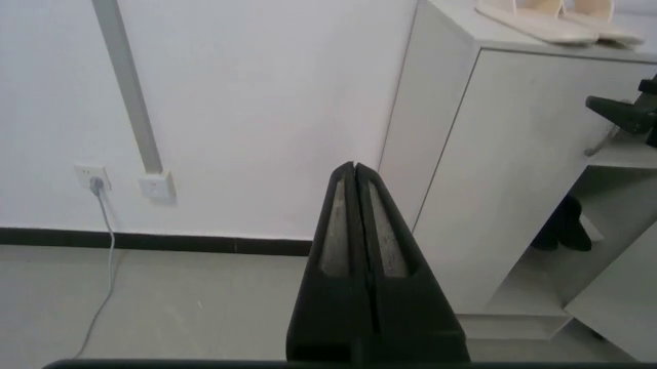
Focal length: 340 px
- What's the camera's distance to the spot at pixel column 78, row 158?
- Somewhere near 32.0 inches.
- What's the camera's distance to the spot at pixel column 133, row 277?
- Somewhere near 37.2 inches.
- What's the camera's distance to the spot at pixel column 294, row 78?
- Somewhere near 28.6 inches.
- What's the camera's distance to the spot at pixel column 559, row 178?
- Somewhere near 22.3 inches.
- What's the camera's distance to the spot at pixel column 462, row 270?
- Somewhere near 28.3 inches.
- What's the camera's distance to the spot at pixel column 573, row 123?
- Somewhere near 19.7 inches.
